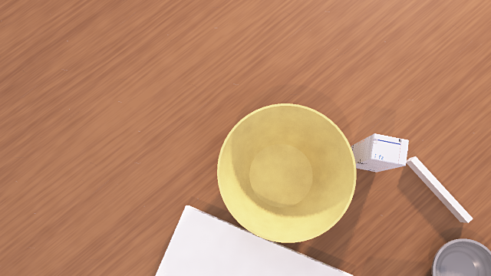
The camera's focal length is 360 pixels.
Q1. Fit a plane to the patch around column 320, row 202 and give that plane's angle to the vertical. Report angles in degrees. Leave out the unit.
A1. 29

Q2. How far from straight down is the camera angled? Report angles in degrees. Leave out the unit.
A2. 10

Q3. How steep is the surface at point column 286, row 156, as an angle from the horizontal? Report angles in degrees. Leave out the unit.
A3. 0

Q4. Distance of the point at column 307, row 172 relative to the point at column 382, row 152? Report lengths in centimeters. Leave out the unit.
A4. 12

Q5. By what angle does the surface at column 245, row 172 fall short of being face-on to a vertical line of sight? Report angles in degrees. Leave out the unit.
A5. 58

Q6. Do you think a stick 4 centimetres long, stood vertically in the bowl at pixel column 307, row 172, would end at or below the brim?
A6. yes

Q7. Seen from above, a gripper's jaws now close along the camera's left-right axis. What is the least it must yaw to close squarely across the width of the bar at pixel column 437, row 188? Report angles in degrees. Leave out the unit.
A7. 39

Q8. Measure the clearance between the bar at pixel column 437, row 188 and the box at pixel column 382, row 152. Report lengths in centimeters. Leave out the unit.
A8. 4

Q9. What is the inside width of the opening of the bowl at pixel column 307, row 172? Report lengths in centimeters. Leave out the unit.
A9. 16

